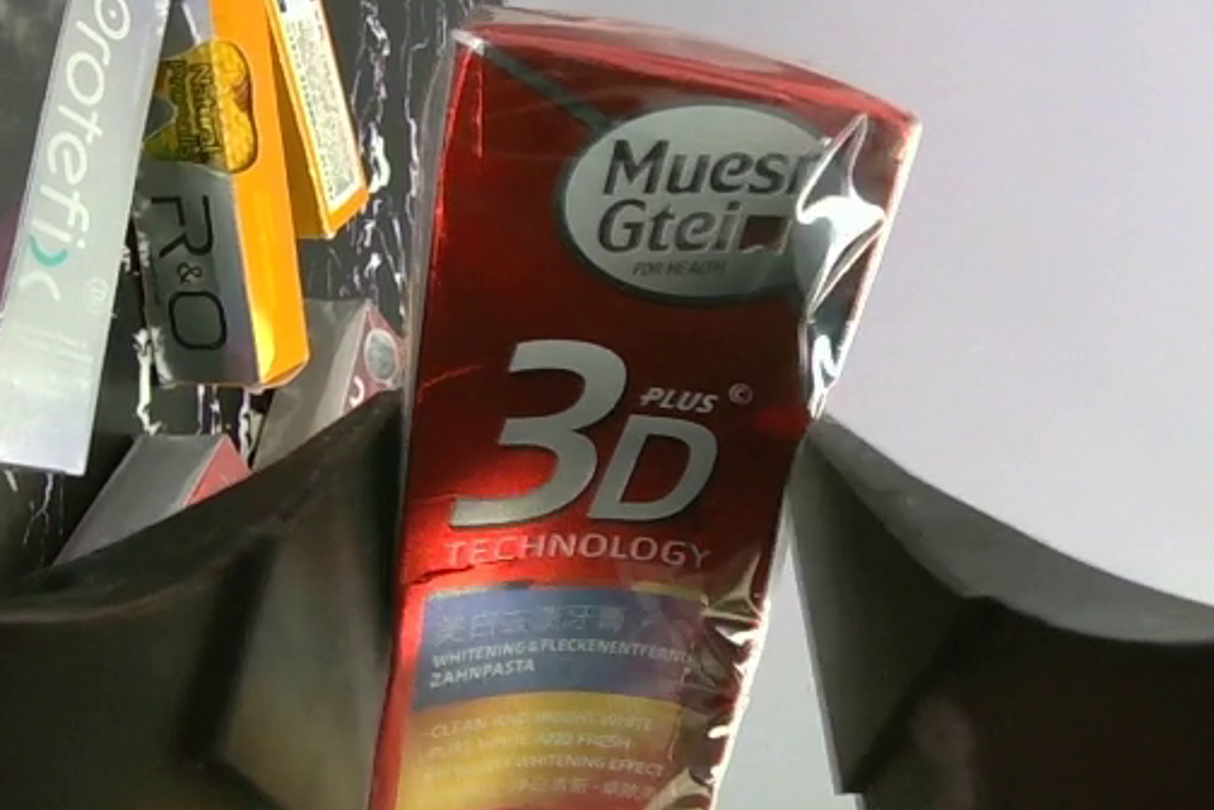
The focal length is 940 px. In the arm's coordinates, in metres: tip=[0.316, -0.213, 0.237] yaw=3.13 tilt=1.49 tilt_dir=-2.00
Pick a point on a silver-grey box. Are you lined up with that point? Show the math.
Silver-grey box: pixel (22, 225)
Spot straight below the gripper: left of the picture
Error right in the picture ≈ 0.067 m
Error up in the picture ≈ 0.071 m
Picture right, in the arm's axes = (cos(yaw), sin(yaw)) = (cos(3.13), sin(3.13)) = (-1.000, 0.012)
Picture up, in the arm's axes = (-sin(yaw), cos(yaw)) = (-0.012, -1.000)
Move = error right × picture right + error up × picture up = 0.067 × (-1.000, 0.012) + 0.071 × (-0.012, -1.000) = (-0.068, -0.070) m
New position = tip + move = (0.316, -0.213) + (-0.068, -0.070) = (0.248, -0.283) m
Distance to move = √((-0.068)² + (-0.070)²) = 0.098 m
Lined up (within 0.02 m)? 0.098 ≥ 0.02, so no
